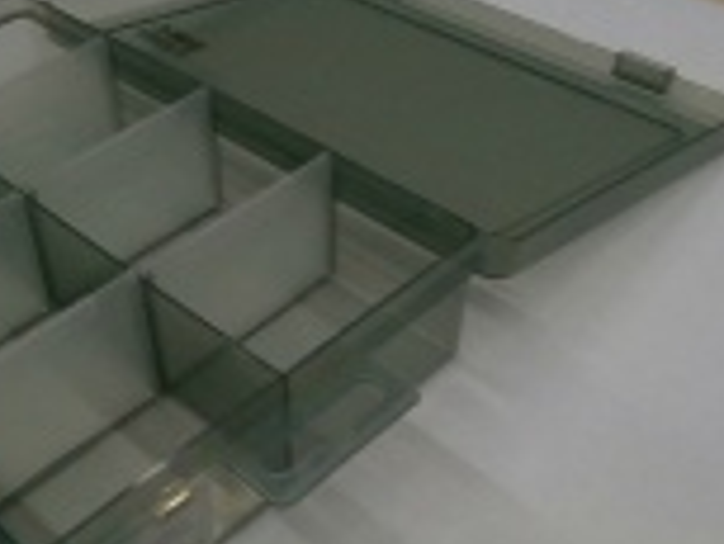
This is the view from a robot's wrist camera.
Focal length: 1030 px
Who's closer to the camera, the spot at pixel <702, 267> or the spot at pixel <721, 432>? the spot at pixel <721, 432>
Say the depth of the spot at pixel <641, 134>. approx. 34.5 cm
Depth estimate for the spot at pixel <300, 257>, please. approx. 28.1 cm
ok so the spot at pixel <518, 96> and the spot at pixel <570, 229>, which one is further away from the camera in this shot the spot at pixel <518, 96>
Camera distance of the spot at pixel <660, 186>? approx. 32.8 cm
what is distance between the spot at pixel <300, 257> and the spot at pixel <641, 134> approx. 12.9 cm
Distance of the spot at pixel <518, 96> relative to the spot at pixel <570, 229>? approx. 8.7 cm
